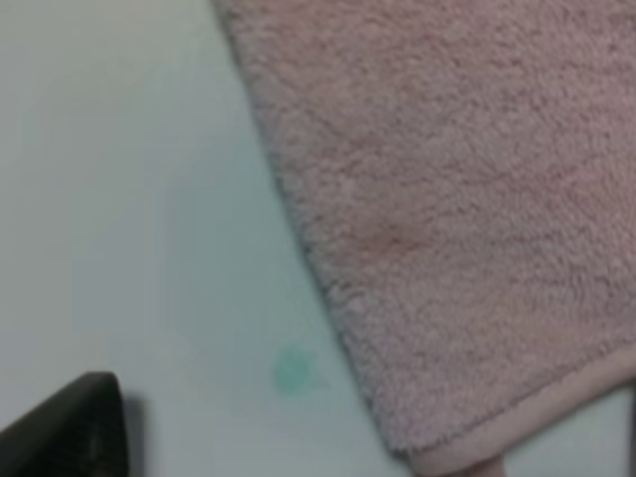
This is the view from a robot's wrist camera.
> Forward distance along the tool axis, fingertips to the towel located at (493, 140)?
0.4 inches
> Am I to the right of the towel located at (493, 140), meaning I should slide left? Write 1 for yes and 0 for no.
0
